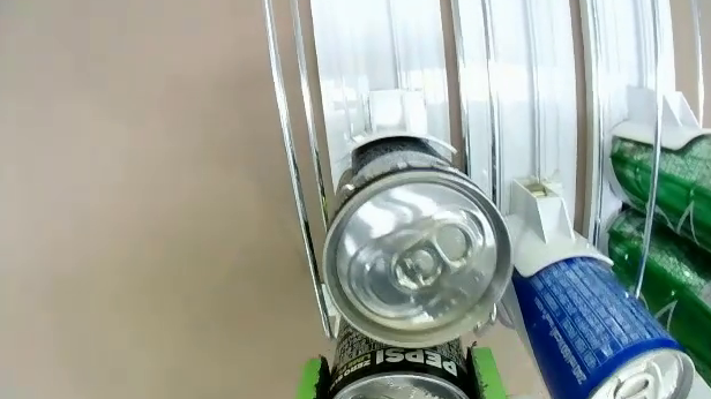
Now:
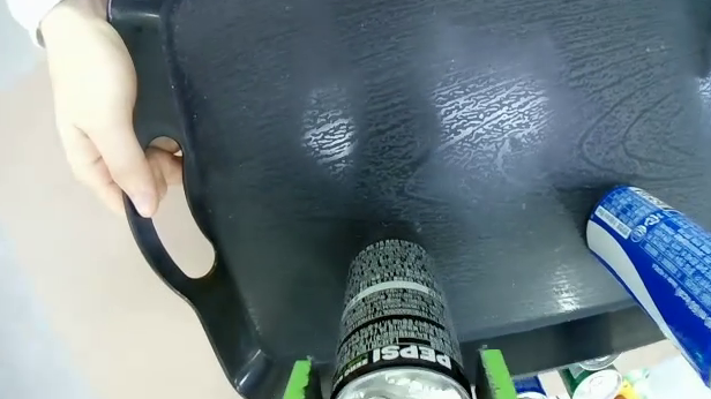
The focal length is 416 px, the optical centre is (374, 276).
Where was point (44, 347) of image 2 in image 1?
out of view
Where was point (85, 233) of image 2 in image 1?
out of view
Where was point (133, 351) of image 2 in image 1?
out of view
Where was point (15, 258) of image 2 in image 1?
out of view
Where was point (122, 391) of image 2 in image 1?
out of view
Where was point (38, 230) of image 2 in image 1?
out of view
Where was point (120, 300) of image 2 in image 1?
out of view
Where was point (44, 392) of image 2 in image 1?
out of view
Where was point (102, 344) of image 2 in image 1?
out of view
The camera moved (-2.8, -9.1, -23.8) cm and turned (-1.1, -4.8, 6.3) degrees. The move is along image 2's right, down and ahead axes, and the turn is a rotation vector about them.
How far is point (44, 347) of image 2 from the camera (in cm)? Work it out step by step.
In image 1: out of view, so can't triangulate
Depth by eye ≈ 51.0 cm
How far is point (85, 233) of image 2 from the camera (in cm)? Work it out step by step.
In image 1: out of view, so can't triangulate
Depth by eye ≈ 42.6 cm
